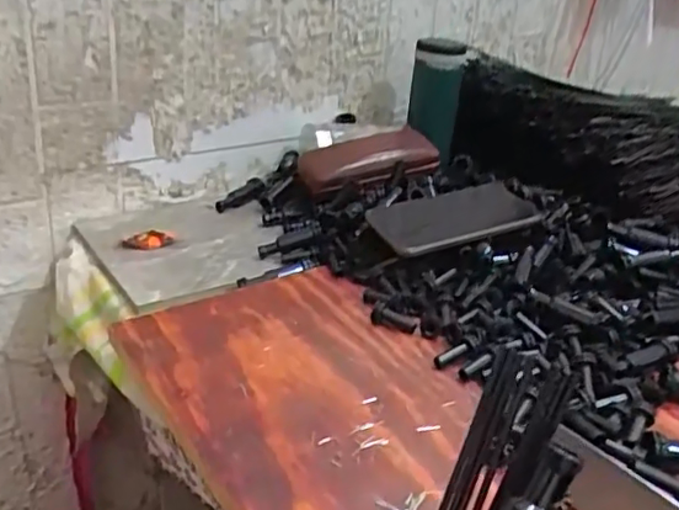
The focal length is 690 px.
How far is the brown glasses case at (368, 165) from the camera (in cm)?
76.2
